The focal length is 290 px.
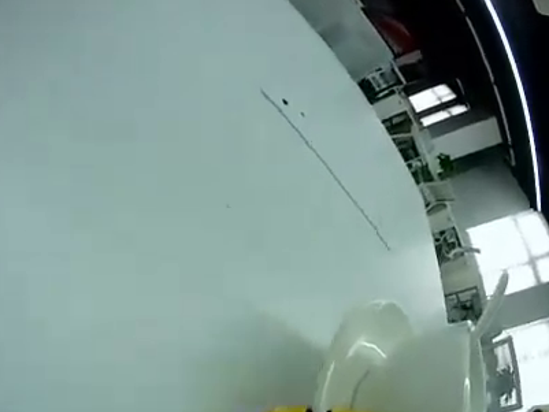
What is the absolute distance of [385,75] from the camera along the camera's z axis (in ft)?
15.225

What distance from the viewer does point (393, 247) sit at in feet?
1.391

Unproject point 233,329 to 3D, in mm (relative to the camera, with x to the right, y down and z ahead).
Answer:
(-23, 64, 142)

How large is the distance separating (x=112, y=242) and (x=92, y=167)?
3.9 cm

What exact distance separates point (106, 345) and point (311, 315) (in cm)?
14.6

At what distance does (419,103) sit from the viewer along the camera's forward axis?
5511mm

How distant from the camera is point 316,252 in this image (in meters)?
0.239

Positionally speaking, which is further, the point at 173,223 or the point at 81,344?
the point at 173,223

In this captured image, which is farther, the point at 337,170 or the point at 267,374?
the point at 337,170

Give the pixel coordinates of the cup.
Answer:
[438,396]

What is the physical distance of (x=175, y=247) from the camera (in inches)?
5.47

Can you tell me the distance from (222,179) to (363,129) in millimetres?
471

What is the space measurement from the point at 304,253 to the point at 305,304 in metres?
0.042

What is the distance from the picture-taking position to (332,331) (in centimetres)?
20.8

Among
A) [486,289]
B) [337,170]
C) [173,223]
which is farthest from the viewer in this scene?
[486,289]

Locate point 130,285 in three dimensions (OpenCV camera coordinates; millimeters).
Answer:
(-64, 31, 112)

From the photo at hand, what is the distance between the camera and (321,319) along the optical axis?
204mm

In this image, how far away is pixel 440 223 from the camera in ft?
11.947

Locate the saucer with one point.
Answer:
(351, 355)
